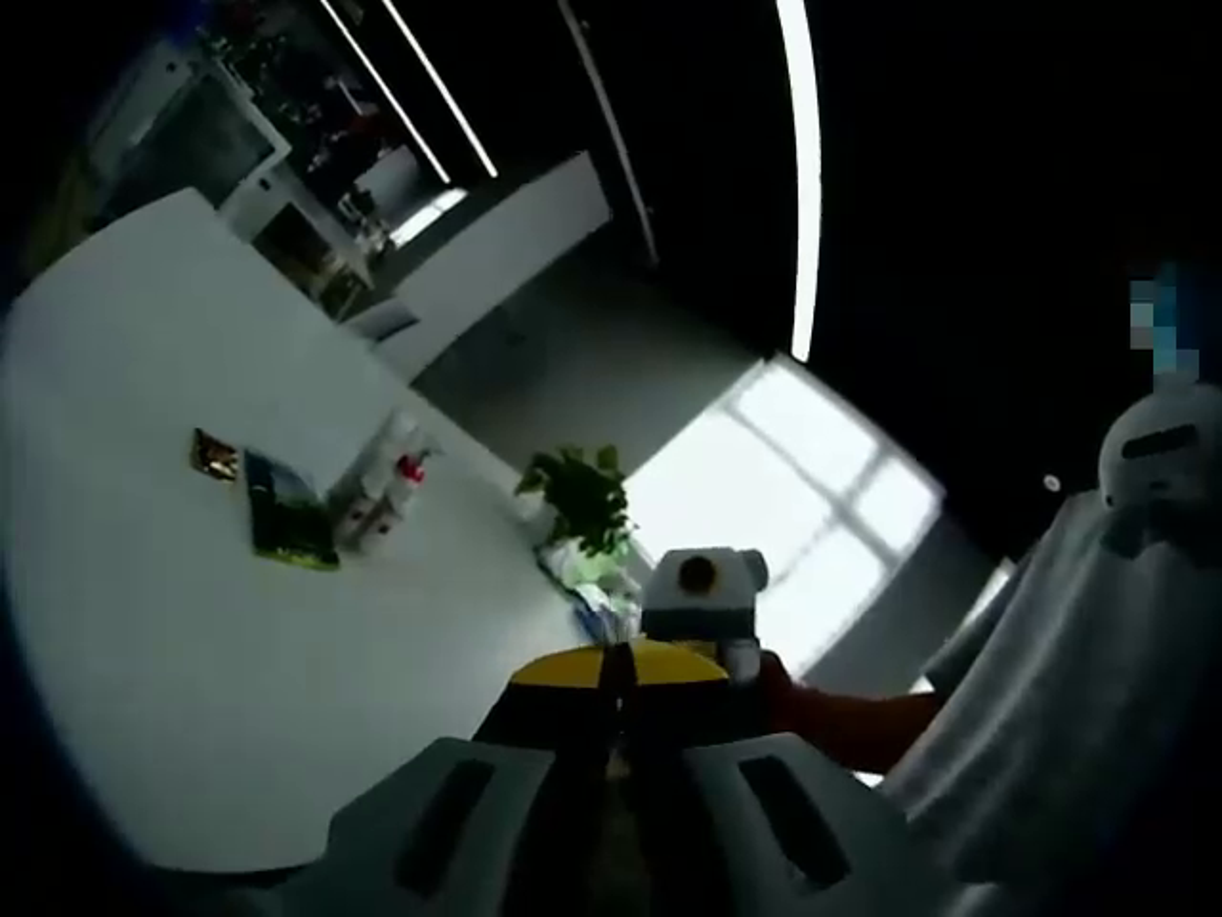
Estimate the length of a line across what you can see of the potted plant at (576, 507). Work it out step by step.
Actual span ≈ 46.1 cm
Edges: (559, 449), (598, 577)
Span in pixels = √((598 - 559)² + (577 - 449)²) = 134 px
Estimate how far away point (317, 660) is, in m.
0.25
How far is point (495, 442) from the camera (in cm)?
317.2
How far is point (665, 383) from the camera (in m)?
3.04
